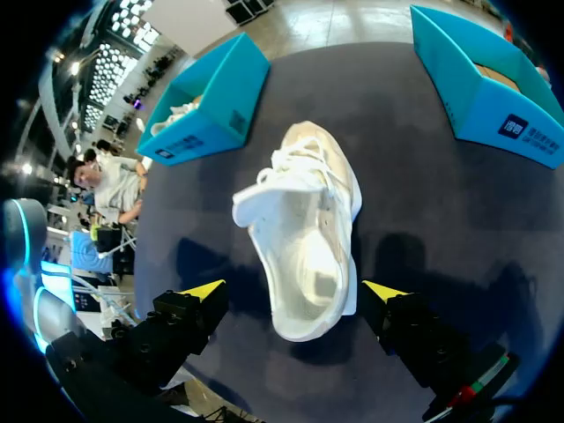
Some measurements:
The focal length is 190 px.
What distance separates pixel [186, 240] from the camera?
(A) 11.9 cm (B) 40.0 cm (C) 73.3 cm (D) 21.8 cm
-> (B) 40.0 cm
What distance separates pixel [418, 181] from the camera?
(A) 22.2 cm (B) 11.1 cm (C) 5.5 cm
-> (A) 22.2 cm
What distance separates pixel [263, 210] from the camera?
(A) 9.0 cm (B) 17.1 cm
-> (B) 17.1 cm
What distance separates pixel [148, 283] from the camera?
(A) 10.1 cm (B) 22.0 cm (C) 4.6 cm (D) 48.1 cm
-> (D) 48.1 cm
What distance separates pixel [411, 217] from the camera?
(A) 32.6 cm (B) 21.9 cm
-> (B) 21.9 cm
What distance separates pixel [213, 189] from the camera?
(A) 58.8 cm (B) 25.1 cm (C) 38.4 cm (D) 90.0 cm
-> (C) 38.4 cm
